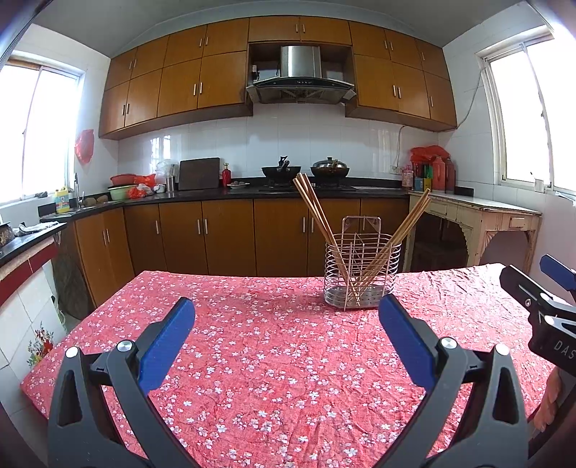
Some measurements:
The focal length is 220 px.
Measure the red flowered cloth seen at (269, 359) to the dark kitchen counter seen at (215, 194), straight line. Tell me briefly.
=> That's roughly 4.5 feet.
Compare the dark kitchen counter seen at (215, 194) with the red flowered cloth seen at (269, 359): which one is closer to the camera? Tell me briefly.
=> The red flowered cloth, I think.
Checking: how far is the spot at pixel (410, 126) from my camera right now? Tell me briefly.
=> Approximately 6.1 feet.
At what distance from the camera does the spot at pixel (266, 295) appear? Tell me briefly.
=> Its depth is about 1.5 feet.
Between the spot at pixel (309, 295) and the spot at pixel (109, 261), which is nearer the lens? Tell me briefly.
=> The spot at pixel (309, 295) is nearer.
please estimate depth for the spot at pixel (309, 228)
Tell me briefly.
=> 5.0 feet.
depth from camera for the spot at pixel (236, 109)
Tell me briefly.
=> Looks like 5.3 feet.
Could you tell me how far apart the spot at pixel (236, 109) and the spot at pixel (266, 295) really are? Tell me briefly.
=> Looks like 5.6 feet.
